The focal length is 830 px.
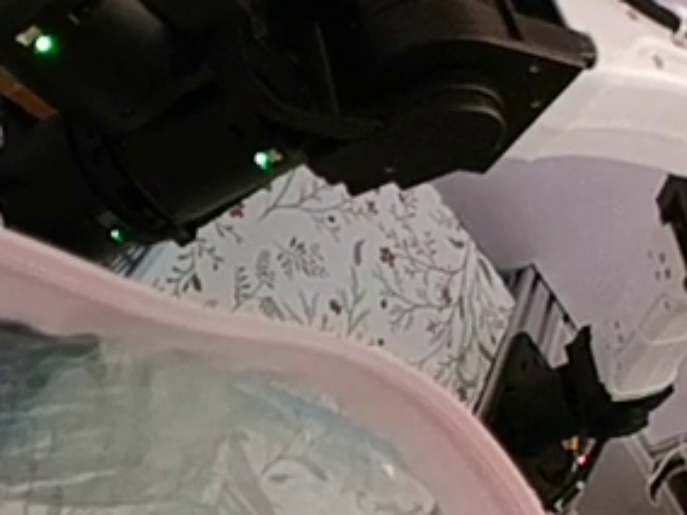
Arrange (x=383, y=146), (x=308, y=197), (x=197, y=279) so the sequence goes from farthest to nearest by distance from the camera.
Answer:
(x=308, y=197), (x=197, y=279), (x=383, y=146)

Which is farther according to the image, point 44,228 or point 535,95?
point 44,228

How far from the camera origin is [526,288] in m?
0.85

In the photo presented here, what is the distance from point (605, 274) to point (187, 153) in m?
0.70

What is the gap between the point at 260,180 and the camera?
26.0 cm

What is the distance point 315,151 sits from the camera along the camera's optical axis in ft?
0.79

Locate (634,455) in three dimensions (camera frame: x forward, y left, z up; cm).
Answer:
(88.3, -33.5, -21.9)

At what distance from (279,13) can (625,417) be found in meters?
0.49

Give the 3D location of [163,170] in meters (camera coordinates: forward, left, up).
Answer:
(0.253, 0.056, 0.027)

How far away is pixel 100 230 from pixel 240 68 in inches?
3.28

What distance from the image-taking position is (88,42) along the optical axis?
0.651ft

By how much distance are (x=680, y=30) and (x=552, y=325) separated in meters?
0.61

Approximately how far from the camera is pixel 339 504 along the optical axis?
508mm

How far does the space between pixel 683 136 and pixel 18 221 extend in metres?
0.24

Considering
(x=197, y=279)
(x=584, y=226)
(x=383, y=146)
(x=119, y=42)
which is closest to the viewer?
(x=119, y=42)

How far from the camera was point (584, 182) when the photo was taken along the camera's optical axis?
0.82 m

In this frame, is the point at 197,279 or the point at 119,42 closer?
the point at 119,42

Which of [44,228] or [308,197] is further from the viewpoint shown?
[308,197]

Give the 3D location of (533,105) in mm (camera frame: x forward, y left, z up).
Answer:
(245, -58, 46)

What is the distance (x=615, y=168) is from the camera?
80.0 cm

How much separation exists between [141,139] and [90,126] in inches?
0.76

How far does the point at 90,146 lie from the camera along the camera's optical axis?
0.836ft

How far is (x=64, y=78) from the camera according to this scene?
0.20m
